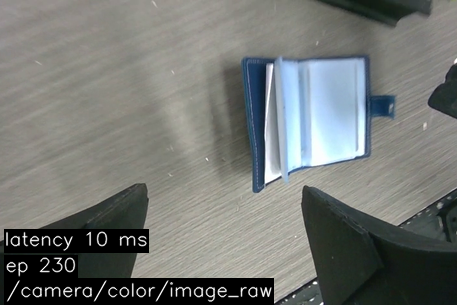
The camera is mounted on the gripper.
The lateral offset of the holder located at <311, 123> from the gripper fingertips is 8 centimetres to the right.
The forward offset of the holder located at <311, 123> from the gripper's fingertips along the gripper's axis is 11 centimetres.
